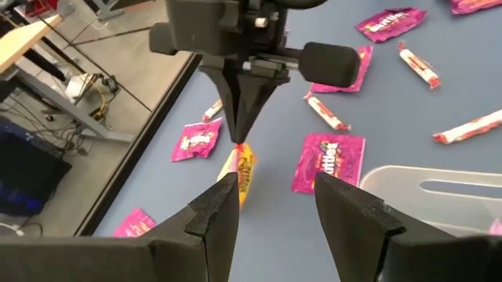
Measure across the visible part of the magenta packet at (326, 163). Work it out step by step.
Real size ≈ 7.0 cm
Endpoints: (300, 159), (360, 169)
Apparent size = √((360 − 300)² + (169 − 159)²) = 61 px
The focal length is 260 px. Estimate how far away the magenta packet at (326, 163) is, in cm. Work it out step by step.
Distance = focal length × real size / apparent size = 260 × 7.0 / 61 = 29.8 cm
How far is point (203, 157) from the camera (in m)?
0.380
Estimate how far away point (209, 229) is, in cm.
6.1
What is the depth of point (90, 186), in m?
1.885
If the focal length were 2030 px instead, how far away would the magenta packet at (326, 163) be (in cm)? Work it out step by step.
Distance = focal length × real size / apparent size = 2030 × 7.0 / 61 = 233.0 cm
